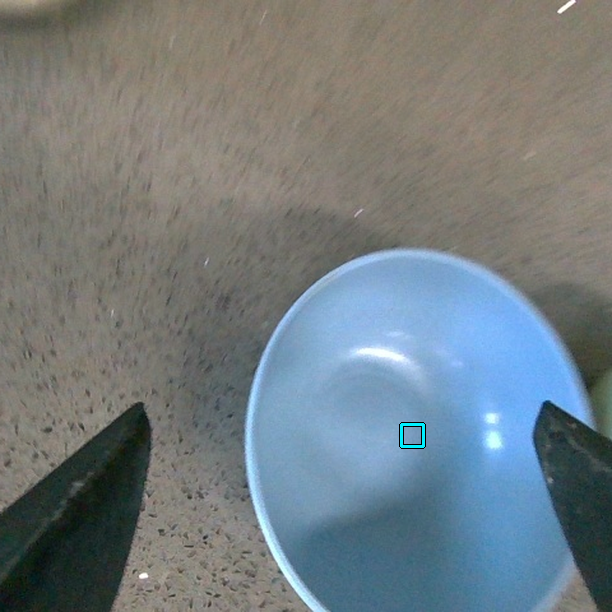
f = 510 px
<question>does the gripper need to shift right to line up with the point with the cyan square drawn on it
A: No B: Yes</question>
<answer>B: Yes</answer>
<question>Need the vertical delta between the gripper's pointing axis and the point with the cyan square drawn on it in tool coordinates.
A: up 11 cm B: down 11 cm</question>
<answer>B: down 11 cm</answer>
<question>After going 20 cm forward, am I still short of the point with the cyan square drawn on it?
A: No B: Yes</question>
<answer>A: No</answer>
